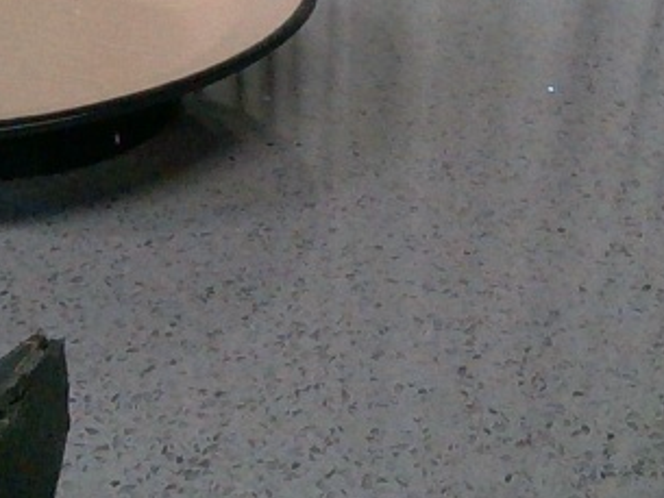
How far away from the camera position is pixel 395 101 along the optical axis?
36.1 centimetres

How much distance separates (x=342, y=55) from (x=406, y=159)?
101 millimetres

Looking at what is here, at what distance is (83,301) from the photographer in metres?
0.25

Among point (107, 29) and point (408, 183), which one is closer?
point (408, 183)

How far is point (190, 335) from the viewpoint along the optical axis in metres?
0.24

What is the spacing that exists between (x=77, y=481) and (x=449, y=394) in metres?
0.09

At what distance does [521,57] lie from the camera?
0.40m

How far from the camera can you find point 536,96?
363 mm

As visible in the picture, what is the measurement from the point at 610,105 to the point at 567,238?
105mm

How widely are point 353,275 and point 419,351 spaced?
3.7cm

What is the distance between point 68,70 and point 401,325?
18.3 centimetres

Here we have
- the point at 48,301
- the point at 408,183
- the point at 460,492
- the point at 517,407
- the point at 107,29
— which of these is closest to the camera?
the point at 460,492

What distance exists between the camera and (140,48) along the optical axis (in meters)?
0.36

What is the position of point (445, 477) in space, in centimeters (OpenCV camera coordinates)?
(2.6, 5.1, 20.1)

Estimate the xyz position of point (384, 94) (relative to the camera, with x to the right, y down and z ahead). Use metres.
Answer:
(0.022, -0.066, 0.365)

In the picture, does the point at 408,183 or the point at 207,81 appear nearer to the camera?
the point at 207,81

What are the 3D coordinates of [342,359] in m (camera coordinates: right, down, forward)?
(0.003, 0.029, 0.232)

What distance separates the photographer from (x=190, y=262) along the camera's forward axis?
26.7 centimetres

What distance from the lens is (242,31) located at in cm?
32.0

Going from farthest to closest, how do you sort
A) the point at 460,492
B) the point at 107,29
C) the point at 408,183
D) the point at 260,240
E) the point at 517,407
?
the point at 107,29
the point at 408,183
the point at 260,240
the point at 517,407
the point at 460,492

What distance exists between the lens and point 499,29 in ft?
1.40

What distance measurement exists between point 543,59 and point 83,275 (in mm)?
238

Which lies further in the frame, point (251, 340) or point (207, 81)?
point (207, 81)
